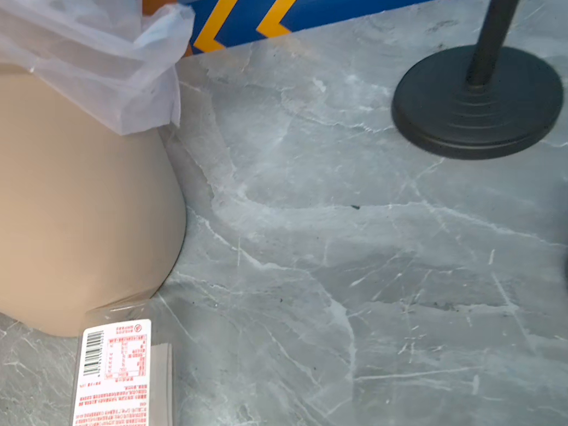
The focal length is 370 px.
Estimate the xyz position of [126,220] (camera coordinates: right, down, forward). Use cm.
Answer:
(-10.5, 0.4, 22.8)

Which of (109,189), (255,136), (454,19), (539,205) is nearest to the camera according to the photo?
(109,189)

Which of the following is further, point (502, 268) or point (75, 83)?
point (502, 268)

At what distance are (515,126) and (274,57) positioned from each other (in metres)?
0.242

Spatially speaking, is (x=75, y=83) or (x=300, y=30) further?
(x=300, y=30)

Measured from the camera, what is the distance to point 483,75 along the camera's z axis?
338 mm

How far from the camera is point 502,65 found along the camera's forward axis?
36.0 centimetres

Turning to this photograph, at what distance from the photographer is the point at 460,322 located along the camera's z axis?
10.41 inches

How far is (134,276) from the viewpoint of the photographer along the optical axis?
0.258 metres

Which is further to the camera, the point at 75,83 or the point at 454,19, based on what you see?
the point at 454,19

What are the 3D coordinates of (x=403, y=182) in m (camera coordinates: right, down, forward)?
(0.089, -0.021, 0.330)

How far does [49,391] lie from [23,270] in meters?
0.127

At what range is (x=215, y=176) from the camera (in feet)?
1.175

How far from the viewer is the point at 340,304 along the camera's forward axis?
0.277 m

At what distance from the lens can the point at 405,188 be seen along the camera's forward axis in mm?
327

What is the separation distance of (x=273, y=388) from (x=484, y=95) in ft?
0.875

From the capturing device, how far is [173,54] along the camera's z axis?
18.8 centimetres

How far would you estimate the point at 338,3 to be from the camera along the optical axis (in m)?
0.470

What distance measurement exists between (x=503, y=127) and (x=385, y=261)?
13.2cm

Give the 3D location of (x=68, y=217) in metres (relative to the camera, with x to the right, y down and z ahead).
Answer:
(-0.122, 0.002, 0.187)

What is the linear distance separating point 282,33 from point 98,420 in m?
0.450

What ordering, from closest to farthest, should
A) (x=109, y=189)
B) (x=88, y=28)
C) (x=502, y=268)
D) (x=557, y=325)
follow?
(x=88, y=28) < (x=109, y=189) < (x=557, y=325) < (x=502, y=268)

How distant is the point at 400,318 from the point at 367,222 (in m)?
0.075
